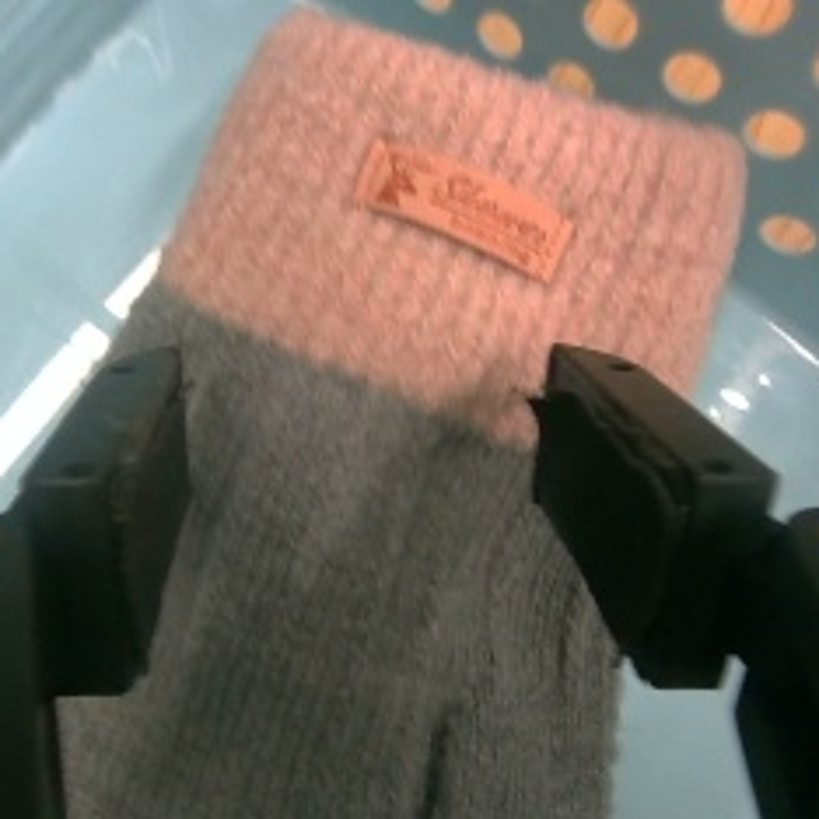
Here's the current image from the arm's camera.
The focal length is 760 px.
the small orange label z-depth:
127 mm
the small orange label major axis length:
36 mm
